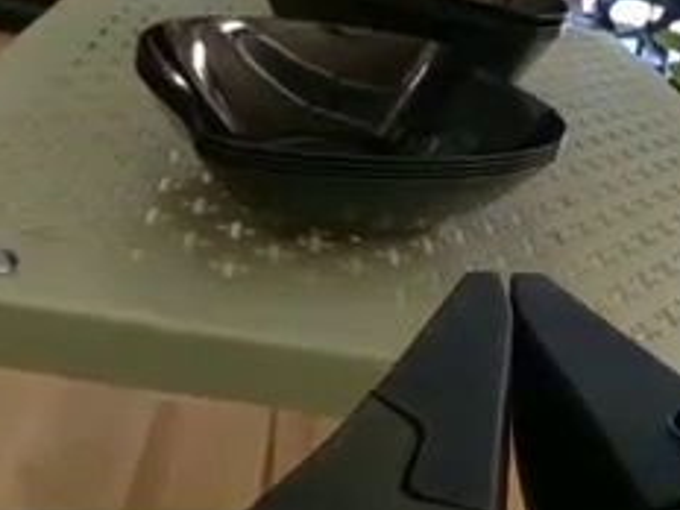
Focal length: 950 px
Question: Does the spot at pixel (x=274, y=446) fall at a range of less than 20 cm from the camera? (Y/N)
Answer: N

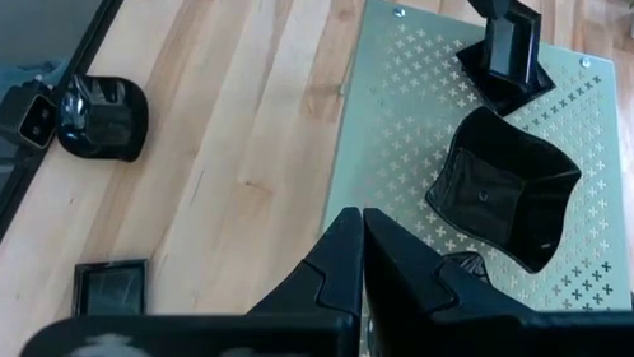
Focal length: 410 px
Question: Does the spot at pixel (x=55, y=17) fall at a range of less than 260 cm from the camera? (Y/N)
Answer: Y

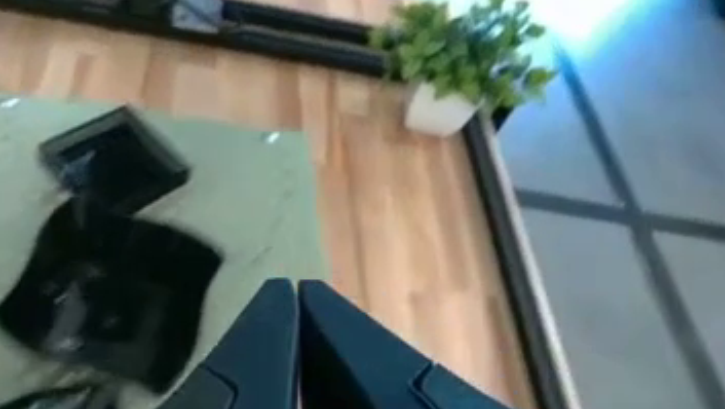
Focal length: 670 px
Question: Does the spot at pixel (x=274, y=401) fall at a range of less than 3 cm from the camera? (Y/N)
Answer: N

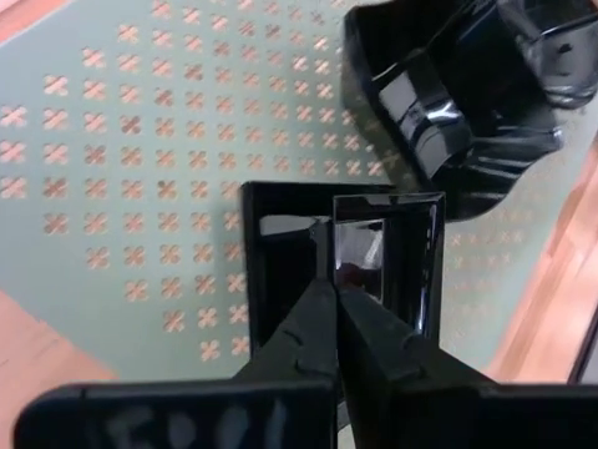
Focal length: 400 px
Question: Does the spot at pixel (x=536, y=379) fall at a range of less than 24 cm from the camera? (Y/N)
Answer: N

